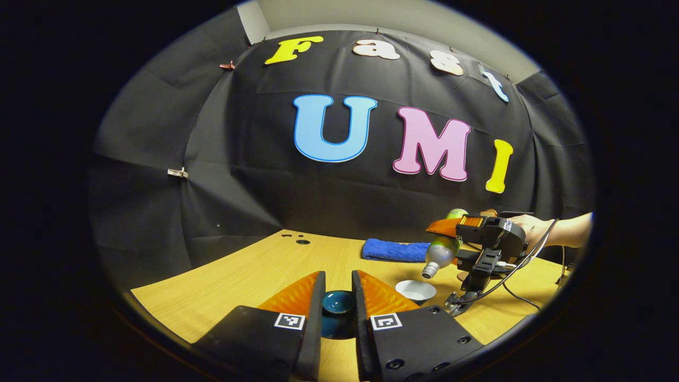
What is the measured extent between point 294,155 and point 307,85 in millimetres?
376

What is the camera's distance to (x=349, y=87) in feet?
2.01

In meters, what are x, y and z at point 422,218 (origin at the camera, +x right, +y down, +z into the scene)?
(0.357, 0.122, 0.708)

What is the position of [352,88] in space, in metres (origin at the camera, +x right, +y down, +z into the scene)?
(0.041, -0.525, 0.613)

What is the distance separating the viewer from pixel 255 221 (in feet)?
2.29

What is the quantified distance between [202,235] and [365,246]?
671 mm

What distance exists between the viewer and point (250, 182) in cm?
66.0

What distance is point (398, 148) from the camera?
2.138 feet

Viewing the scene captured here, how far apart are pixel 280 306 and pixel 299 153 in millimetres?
645

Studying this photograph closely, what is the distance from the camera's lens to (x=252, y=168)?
2.123 feet

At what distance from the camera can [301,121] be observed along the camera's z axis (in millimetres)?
623

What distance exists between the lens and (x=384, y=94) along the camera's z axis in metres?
0.62

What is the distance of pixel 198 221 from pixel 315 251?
0.50m

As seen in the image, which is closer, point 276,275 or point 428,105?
point 276,275

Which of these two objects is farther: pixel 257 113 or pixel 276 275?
pixel 257 113

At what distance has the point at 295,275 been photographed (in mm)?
360

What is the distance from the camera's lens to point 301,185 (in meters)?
0.69

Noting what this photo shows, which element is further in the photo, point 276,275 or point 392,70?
point 392,70

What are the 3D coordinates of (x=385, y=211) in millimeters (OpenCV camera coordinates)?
(182, 80, 711)

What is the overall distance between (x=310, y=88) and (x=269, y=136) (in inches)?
11.81

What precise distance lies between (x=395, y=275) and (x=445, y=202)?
470 millimetres
